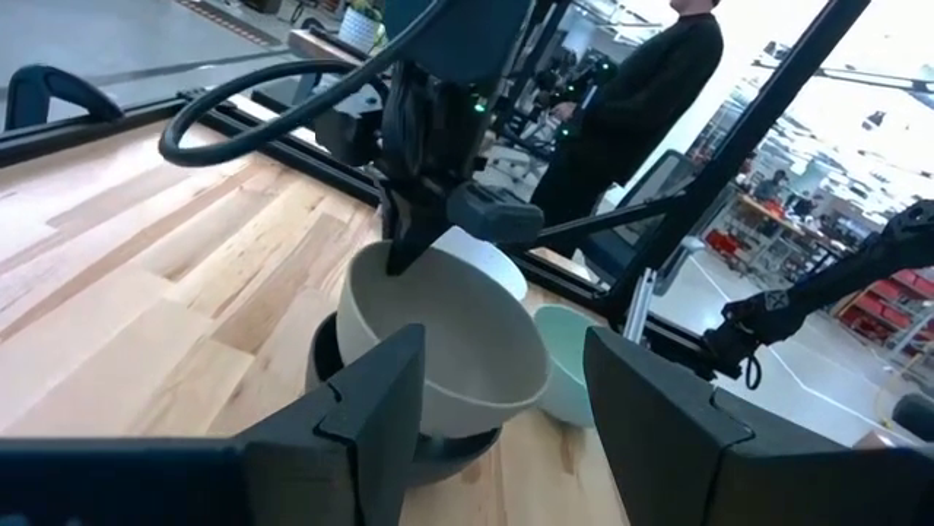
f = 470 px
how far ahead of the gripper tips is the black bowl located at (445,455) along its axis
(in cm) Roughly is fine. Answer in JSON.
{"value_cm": 13}
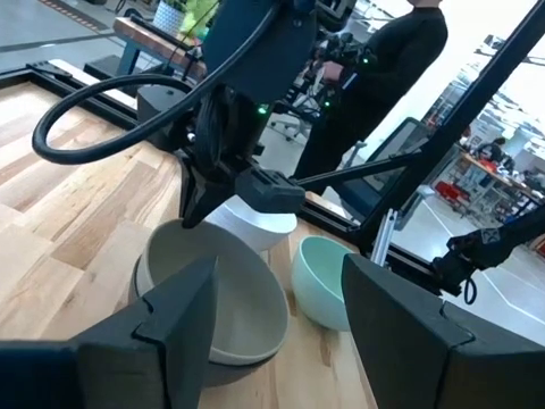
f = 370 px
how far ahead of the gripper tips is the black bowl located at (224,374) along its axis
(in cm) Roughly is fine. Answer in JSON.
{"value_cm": 12}
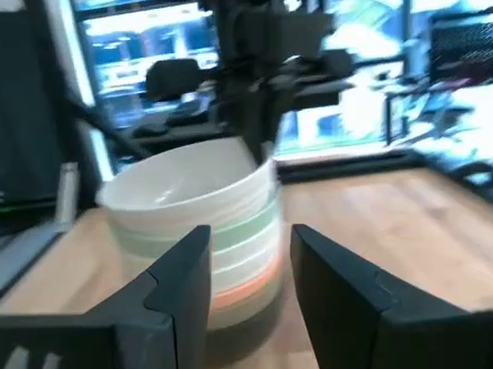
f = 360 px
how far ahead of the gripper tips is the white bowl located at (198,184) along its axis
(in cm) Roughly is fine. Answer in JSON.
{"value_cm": 24}
